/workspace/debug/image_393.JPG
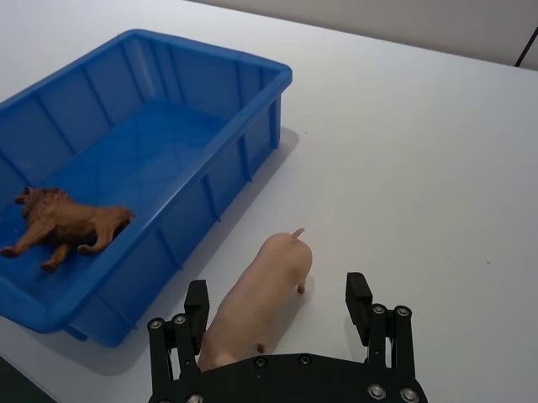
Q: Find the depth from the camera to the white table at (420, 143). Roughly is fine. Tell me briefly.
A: Maybe 31 cm.
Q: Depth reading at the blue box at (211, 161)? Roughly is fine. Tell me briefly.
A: It's 21 cm away.
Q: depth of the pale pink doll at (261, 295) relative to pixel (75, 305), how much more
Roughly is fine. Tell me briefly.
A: I'd say 3 cm.
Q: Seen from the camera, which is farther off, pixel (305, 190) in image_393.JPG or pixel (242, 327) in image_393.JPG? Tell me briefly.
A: pixel (305, 190) in image_393.JPG
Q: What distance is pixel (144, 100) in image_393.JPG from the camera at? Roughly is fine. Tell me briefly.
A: About 35 cm from the camera.
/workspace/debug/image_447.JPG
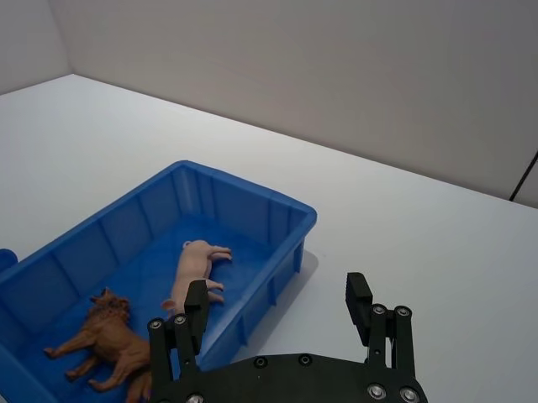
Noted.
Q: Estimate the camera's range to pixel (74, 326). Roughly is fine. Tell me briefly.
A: I'd estimate 29 cm.
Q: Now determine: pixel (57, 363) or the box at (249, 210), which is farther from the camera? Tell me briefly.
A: The box at (249, 210) is farther.
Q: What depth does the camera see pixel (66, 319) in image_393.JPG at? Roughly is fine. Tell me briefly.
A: Its depth is about 14 cm.
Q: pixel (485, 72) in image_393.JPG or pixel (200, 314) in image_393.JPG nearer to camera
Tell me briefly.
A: Pixel (200, 314) in image_393.JPG, by the look of it.
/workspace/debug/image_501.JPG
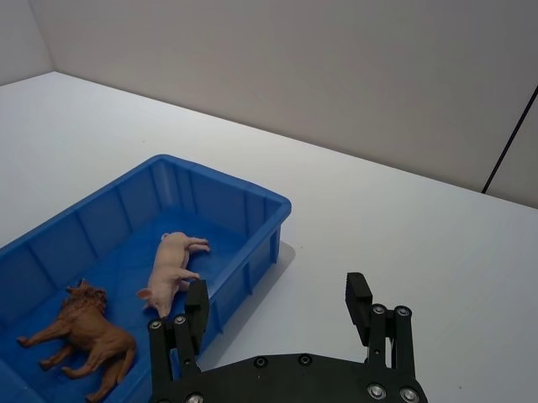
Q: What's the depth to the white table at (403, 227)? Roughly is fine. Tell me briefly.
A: Estimated at 39 cm.
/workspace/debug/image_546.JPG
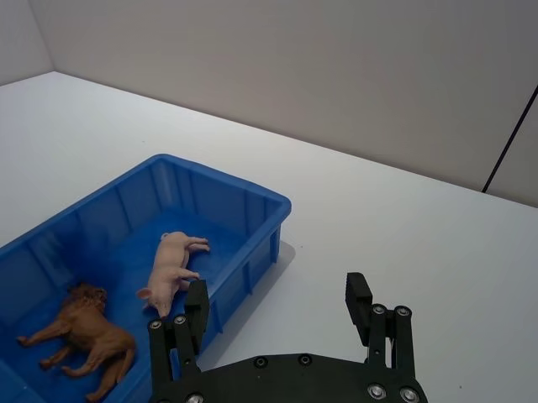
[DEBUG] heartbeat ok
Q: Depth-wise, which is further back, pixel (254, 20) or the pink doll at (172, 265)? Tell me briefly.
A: Pixel (254, 20) lies farther out.
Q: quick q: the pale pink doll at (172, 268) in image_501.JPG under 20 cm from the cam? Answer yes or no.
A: no
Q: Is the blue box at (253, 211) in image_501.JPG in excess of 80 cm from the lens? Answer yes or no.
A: no
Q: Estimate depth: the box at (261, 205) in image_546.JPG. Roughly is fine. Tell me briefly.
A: About 33 cm from the camera.
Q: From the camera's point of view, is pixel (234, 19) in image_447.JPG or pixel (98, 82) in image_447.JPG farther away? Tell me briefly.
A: The farther one is pixel (98, 82) in image_447.JPG.
